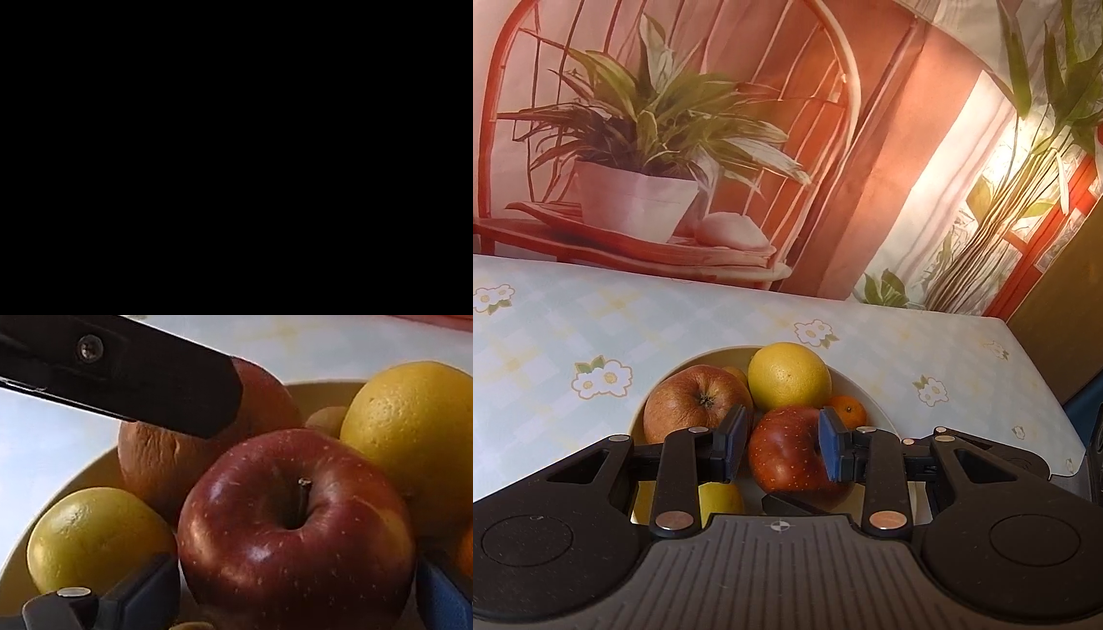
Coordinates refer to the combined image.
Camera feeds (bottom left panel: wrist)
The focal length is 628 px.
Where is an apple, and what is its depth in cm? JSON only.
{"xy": [298, 543], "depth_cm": 12.0}
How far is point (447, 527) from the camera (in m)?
0.180
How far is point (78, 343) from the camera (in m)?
0.097
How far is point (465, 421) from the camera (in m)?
0.178
